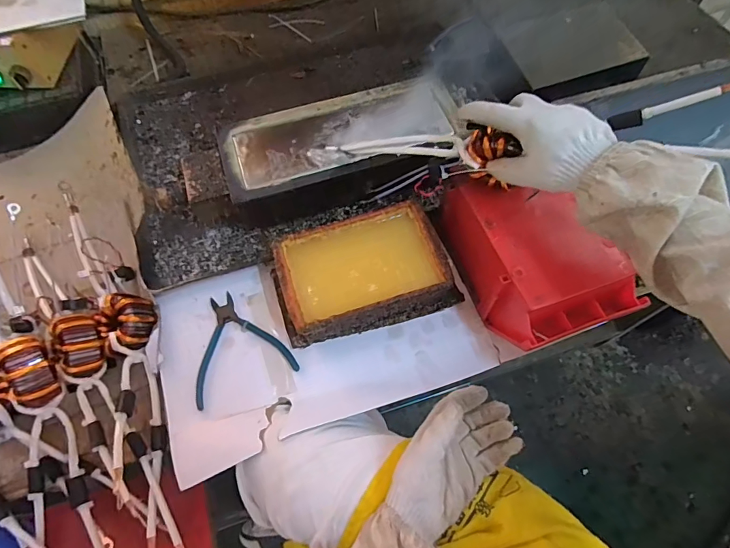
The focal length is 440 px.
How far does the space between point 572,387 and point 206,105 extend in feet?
3.994

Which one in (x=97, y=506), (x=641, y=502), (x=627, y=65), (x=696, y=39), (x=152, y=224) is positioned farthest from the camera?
(x=641, y=502)

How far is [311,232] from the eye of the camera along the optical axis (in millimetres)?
566

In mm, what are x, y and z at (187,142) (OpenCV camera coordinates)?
(-290, -215, 716)

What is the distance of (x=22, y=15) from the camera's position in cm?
64.6

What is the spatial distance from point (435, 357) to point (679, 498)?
3.605 feet

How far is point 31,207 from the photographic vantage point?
69.5 centimetres

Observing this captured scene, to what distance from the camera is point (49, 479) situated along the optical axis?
19.98 inches

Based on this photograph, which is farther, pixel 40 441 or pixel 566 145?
pixel 40 441

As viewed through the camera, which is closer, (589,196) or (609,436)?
(589,196)

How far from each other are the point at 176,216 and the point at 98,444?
1.054 ft

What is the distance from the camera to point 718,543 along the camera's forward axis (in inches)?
43.82

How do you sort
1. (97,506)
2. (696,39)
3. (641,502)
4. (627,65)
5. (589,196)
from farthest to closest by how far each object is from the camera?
1. (641,502)
2. (696,39)
3. (627,65)
4. (97,506)
5. (589,196)

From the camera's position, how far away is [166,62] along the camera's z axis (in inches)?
32.14

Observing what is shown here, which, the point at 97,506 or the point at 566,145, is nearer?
the point at 566,145

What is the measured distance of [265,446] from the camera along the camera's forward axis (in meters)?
0.479

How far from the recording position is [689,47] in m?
0.808

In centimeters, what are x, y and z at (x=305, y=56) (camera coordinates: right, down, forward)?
(-11.1, -40.8, 81.8)

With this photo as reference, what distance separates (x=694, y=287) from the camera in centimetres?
34.5

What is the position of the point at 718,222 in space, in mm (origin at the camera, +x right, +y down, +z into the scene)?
(277, -41, 341)

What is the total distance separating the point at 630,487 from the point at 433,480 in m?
1.092

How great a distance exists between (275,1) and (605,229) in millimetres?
816

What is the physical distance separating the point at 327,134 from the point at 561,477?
1.104m
